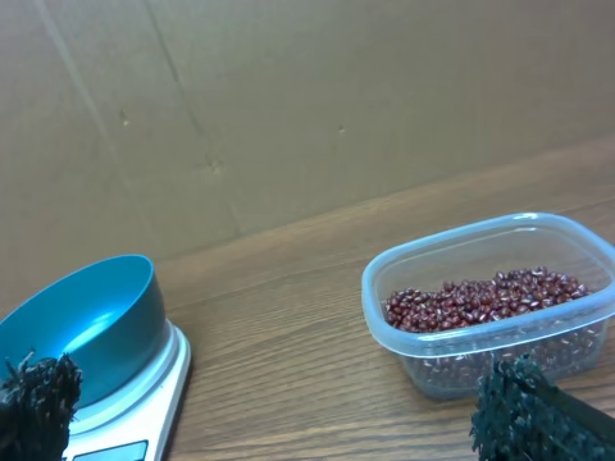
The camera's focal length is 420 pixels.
hand lateral shift for the blue bowl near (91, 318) ... left 212 mm
depth reading for the white scale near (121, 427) ... 339 mm
vertical error from the gripper axis to the white scale, wrist view ... down 218 mm
the white scale side relative to gripper (left/right) ... left
